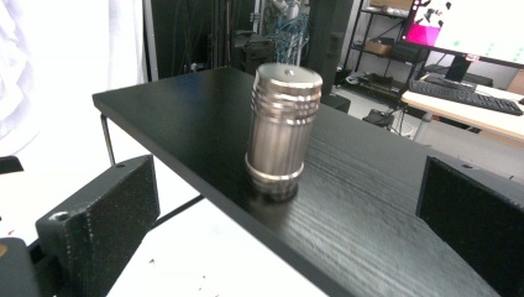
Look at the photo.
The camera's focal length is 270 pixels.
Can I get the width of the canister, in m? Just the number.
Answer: 0.037
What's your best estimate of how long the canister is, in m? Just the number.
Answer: 0.088
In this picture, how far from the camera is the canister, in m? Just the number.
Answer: 0.158
